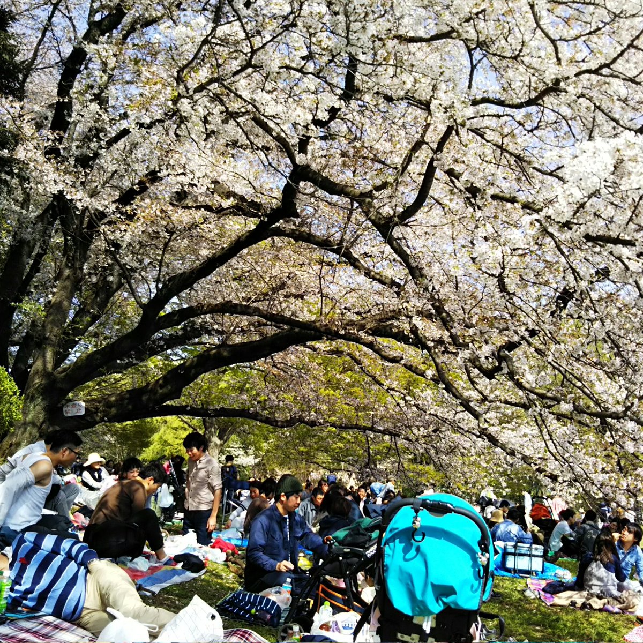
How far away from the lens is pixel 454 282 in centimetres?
786

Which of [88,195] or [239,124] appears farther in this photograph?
[88,195]

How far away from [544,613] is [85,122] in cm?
922

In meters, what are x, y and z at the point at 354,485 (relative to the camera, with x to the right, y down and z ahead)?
(1.24, 6.06, 24.53)

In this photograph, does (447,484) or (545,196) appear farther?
(447,484)

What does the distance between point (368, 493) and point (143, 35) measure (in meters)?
11.8

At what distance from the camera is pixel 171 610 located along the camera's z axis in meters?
5.86

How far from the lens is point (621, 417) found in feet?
17.2

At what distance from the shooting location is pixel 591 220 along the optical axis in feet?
16.9

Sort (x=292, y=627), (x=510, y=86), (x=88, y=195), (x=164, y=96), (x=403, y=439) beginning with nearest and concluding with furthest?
(x=292, y=627)
(x=510, y=86)
(x=164, y=96)
(x=88, y=195)
(x=403, y=439)

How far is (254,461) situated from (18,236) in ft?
81.7

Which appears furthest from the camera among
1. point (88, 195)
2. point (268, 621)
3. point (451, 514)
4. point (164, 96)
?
point (88, 195)

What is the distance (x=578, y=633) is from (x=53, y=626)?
18.8 ft

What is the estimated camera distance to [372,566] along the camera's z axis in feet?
15.5

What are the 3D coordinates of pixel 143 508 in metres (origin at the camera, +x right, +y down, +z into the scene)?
(-1.64, 1.73, 6.12)

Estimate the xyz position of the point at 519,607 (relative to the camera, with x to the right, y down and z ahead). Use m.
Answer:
(2.52, 3.64, 8.47)

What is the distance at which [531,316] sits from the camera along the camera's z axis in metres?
6.37

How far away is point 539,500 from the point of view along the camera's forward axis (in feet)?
75.5

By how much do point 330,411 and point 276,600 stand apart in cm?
817

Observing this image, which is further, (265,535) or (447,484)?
(447,484)

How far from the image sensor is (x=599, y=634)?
23.7 ft

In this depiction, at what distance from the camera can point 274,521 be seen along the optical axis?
6.33 m

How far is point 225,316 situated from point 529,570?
6.49 meters
